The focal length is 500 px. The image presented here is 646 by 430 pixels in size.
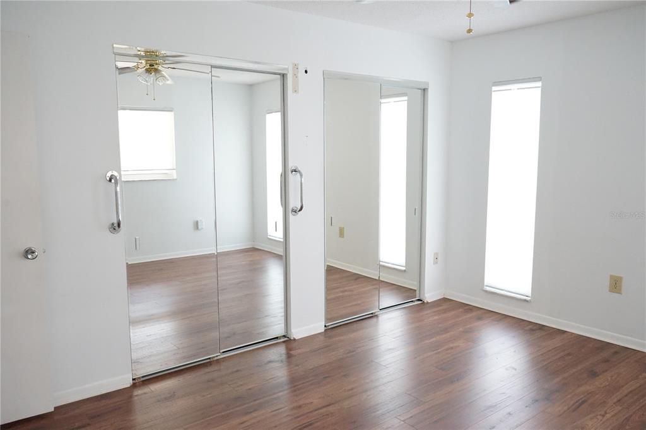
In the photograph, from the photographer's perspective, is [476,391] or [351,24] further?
[351,24]

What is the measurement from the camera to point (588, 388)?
297 centimetres

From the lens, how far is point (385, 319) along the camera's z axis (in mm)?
4180

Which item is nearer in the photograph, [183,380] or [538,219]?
[183,380]

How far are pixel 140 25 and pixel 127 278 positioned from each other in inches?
58.5

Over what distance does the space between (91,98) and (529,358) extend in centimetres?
321

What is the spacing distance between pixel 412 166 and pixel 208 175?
76.6 inches

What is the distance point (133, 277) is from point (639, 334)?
347cm

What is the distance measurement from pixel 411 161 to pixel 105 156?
2605 mm

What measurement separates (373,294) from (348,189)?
3.19 feet

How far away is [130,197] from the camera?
2.96 metres

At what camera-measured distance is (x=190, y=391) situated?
2.92 meters

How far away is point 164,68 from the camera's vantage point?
304cm

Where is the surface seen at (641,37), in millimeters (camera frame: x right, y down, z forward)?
(2175, -1211, 3391)

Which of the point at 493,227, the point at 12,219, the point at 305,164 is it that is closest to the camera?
the point at 12,219

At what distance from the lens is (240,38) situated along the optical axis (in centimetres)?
328

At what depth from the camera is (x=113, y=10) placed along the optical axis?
9.12 feet

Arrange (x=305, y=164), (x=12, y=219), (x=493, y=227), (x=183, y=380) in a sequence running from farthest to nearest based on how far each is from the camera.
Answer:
(x=493, y=227)
(x=305, y=164)
(x=183, y=380)
(x=12, y=219)

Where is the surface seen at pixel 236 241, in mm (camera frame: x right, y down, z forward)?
(-605, 184, 3492)

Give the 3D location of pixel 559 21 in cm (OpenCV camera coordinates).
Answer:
(181, -148, 380)

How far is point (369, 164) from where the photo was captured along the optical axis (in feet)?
13.7

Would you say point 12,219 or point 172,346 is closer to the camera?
point 12,219

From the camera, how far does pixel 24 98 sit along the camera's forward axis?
249cm
